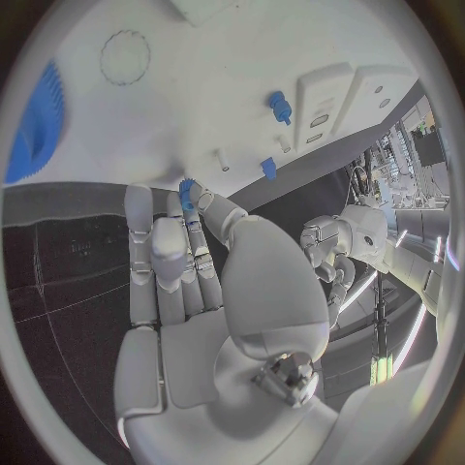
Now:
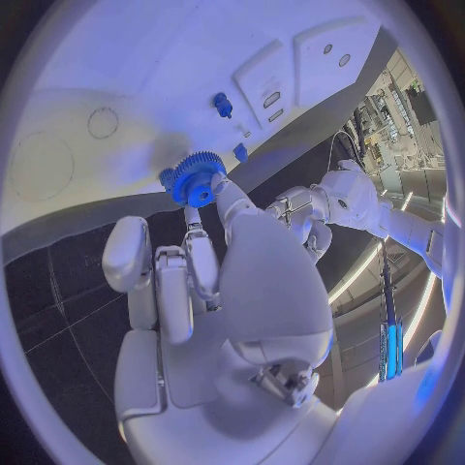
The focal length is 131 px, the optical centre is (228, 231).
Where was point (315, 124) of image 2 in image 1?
[335, 154]
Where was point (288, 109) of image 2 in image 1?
[325, 135]
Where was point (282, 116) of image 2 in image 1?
[318, 141]
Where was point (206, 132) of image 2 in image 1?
[247, 132]
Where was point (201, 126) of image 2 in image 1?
[245, 123]
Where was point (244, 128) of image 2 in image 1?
[285, 142]
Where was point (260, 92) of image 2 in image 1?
[315, 109]
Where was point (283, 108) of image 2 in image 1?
[322, 133]
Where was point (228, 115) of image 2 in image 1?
[286, 120]
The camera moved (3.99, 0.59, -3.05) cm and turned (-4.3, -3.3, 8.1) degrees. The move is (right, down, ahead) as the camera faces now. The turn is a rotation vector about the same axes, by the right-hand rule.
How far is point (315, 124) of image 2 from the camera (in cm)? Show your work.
Match in image 1: (335, 154)
Lens distortion: too large to triangulate
Depth by eye ≈ 25.4 cm
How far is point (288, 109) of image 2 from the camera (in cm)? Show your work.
Match in image 1: (325, 135)
Lens distortion: too large to triangulate
Depth by eye ≈ 15.2 cm
